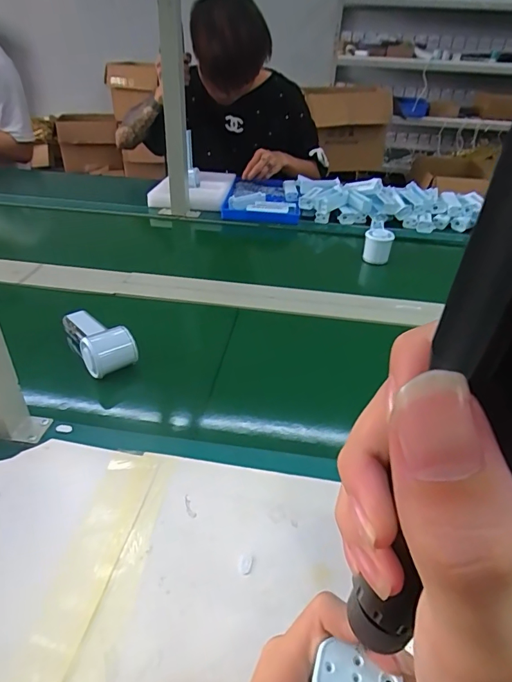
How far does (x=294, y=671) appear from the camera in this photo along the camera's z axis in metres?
0.223

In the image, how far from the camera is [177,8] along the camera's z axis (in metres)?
0.773

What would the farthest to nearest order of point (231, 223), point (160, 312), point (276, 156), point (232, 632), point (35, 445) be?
point (276, 156) > point (231, 223) > point (160, 312) > point (35, 445) > point (232, 632)

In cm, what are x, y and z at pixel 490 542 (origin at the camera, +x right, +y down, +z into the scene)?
(3.7, 3.2, 7.1)

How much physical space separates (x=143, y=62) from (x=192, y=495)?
0.944 metres

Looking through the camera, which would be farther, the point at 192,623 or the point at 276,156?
the point at 276,156

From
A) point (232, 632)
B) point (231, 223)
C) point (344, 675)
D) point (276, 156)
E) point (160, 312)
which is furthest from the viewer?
point (276, 156)

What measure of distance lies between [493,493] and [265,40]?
1.127 metres

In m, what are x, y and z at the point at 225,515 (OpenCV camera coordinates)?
(-0.030, 0.169, 0.435)

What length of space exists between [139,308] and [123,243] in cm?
50.1

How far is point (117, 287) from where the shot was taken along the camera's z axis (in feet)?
2.585

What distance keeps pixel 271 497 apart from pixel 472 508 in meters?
0.398

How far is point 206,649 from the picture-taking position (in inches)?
13.64

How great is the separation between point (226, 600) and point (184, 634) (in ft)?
0.129

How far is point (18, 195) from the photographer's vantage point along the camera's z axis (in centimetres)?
103.1

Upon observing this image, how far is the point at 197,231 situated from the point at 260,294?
401 millimetres

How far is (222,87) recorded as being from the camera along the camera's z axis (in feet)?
3.391

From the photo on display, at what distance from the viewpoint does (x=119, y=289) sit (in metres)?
0.786

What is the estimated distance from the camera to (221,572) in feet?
1.288

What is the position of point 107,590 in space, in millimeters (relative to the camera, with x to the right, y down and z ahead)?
(-125, 209, 378)

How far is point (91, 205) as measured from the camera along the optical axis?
3.416 ft

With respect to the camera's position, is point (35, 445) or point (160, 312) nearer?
point (35, 445)

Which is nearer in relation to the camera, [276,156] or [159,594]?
[159,594]
